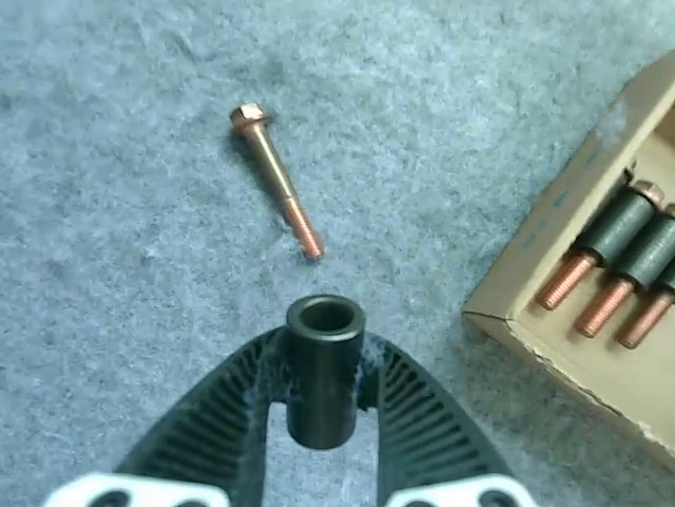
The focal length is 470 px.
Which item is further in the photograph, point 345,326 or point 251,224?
point 251,224

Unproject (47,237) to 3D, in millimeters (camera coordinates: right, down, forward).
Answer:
(-131, -8, 208)

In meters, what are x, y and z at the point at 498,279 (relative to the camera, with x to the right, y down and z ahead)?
(0.064, 0.011, 0.205)

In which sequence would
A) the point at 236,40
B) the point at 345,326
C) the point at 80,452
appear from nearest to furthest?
the point at 345,326 < the point at 80,452 < the point at 236,40

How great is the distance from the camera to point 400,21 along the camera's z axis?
0.232 m

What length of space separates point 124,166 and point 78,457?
0.127m

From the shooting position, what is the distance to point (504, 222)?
0.749 ft

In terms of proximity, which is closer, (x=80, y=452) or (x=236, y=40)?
(x=80, y=452)

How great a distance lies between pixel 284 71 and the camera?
0.735 feet

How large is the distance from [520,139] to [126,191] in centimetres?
18.6

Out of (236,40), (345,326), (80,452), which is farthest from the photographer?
(236,40)

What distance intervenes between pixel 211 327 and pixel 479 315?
0.382 ft

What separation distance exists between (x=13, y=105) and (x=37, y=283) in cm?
8.0

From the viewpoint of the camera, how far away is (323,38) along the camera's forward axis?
227 millimetres

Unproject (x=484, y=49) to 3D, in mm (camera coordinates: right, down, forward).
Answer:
(67, -101, 235)

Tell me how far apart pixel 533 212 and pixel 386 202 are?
2.72 inches

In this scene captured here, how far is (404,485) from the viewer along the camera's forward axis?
0.264ft

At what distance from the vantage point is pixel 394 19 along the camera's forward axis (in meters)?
0.232

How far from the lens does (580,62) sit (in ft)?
0.787

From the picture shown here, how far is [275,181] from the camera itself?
0.211m

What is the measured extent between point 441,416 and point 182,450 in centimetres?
4.8

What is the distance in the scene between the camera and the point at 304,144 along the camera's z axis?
0.223 m

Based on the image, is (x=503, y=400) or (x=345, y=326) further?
(x=503, y=400)
